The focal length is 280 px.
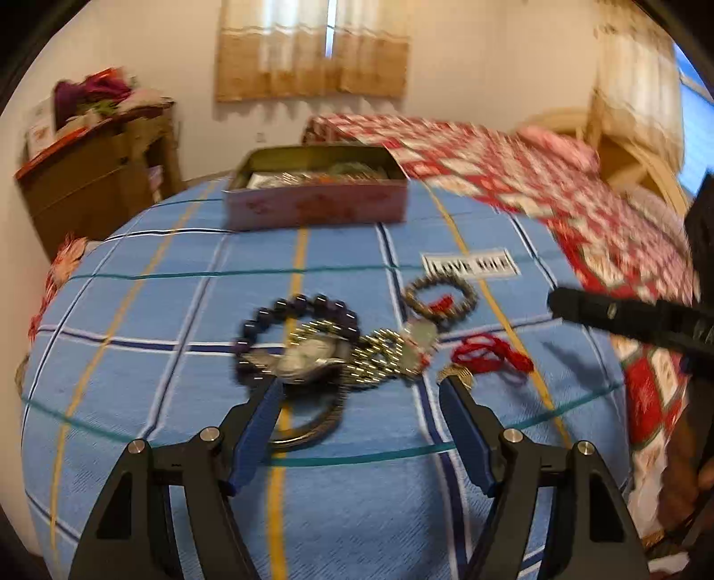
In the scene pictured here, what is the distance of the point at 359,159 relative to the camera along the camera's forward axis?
36.3 centimetres

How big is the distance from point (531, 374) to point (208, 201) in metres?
0.39

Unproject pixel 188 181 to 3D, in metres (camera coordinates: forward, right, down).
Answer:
(1.690, -1.350, -0.995)

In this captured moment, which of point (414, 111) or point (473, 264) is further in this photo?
point (414, 111)

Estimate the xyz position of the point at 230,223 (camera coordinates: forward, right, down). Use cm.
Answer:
(25.7, -13.5, -8.8)

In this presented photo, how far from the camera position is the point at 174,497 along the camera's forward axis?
8.5cm

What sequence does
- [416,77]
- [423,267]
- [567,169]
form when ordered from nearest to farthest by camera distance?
1. [423,267]
2. [567,169]
3. [416,77]

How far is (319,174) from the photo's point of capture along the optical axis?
0.36 metres

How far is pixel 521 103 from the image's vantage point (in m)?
1.60

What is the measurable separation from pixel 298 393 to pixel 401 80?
244.9cm

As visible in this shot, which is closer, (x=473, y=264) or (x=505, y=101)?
(x=473, y=264)

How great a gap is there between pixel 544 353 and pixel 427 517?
5.39 inches

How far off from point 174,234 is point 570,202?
0.82 metres

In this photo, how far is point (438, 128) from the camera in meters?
1.04

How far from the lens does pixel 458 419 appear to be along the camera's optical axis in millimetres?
86

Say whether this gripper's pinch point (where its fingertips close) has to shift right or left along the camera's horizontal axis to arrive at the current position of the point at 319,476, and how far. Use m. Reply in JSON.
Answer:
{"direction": "left", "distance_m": 0.018}

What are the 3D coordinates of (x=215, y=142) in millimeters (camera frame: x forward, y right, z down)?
(1578, -1085, -1244)

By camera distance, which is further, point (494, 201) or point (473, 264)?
point (494, 201)

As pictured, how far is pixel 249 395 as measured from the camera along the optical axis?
0.459 ft

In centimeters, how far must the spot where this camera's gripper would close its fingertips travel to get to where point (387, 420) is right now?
2.9

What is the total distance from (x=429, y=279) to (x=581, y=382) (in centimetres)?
14.7

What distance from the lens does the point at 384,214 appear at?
0.28 metres

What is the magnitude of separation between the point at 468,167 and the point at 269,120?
183.4 cm

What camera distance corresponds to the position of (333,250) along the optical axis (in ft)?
0.80

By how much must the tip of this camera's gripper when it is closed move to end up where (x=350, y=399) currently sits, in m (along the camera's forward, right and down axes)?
(0.014, -0.005, 0.016)

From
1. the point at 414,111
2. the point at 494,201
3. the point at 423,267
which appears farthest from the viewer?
the point at 414,111

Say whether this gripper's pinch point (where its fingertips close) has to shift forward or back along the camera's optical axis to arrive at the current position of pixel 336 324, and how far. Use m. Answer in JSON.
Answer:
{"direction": "forward", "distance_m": 0.043}
